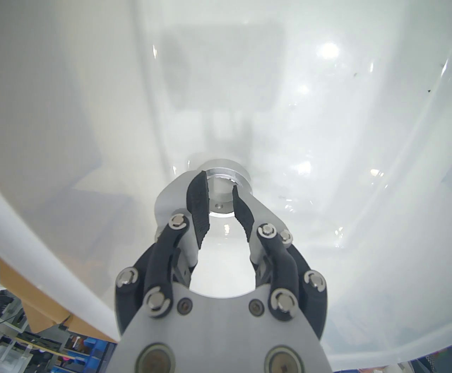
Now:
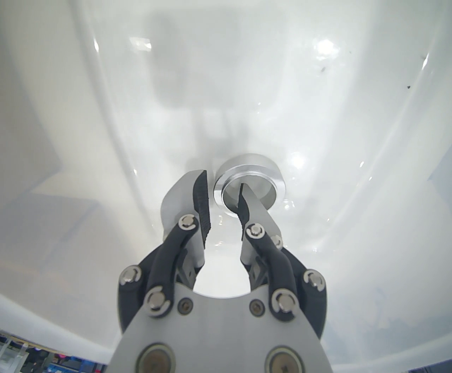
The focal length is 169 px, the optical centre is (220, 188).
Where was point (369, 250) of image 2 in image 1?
[386, 247]
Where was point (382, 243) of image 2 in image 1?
[399, 240]
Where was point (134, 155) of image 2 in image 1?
[174, 152]
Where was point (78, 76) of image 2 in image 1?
[132, 78]
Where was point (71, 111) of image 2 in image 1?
[120, 110]
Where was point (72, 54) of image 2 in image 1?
[129, 57]
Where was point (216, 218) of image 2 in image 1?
hidden
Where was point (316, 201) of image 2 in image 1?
[341, 198]
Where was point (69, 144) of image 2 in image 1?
[113, 142]
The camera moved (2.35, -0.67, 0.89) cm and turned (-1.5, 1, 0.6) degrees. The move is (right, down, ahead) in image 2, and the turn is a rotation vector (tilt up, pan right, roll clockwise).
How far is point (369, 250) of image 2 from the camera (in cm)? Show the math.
Match in image 1: (386, 247)
Lens distortion: too large to triangulate
Depth by eye ≈ 16.7 cm
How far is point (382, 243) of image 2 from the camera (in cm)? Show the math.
Match in image 1: (399, 240)
Lens distortion: too large to triangulate
Depth by eye ≈ 16.0 cm
